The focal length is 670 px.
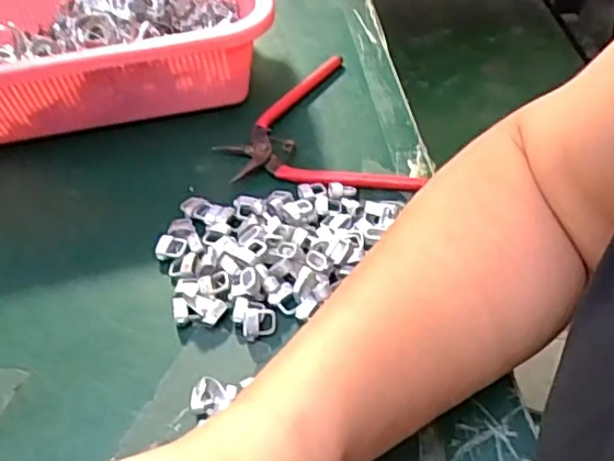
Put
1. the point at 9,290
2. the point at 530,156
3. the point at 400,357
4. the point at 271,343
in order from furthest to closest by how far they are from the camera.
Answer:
the point at 9,290 > the point at 271,343 > the point at 530,156 > the point at 400,357

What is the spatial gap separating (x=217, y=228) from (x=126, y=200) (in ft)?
0.243

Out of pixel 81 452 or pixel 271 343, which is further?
pixel 271 343

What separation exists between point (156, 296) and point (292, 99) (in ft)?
0.588

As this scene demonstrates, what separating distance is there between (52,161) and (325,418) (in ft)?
1.023

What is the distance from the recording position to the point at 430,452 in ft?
0.960

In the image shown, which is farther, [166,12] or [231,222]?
[166,12]

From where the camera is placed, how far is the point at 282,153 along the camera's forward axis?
1.437ft

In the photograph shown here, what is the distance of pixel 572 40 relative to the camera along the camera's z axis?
1.941 meters

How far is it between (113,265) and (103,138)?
114mm

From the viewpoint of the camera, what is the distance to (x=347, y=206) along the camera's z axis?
0.391 metres

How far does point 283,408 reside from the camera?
8.88 inches

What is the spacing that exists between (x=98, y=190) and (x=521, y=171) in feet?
0.880

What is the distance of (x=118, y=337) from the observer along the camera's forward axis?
1.161 ft

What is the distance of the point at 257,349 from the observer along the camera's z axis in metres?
0.341

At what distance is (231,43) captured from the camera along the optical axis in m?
0.418

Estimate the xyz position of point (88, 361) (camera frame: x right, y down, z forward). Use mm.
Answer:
(-111, 67, 346)

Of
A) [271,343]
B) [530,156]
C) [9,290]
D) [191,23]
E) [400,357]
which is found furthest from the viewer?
[191,23]

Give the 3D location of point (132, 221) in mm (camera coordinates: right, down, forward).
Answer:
(-107, -6, 417)

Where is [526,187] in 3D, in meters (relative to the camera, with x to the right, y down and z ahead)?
(0.099, -0.019, 0.298)

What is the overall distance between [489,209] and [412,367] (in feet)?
0.270

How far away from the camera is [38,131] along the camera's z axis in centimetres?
46.0

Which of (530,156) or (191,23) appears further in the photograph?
(191,23)
